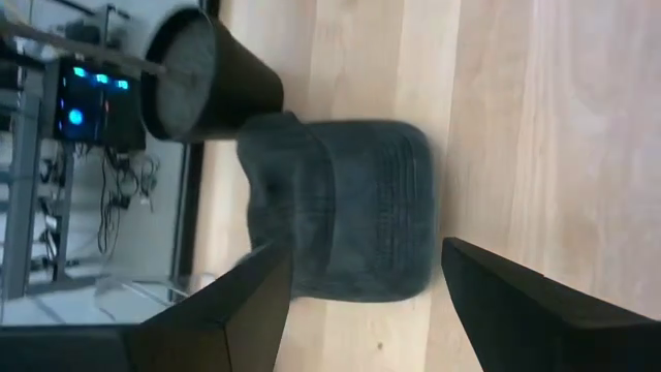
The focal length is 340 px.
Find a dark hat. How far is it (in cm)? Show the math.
Location: (341, 174)
Endpoints: (337, 122), (337, 299)
Apparent size = 299 - 122 = 177 px
Actual size ≈ 14.3 cm
Depth = focal length * actual size / apparent size = 340 * 14.3 / 177 = 27.5 cm
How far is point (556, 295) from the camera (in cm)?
6.6
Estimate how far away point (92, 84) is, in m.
1.945
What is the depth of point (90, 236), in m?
2.518
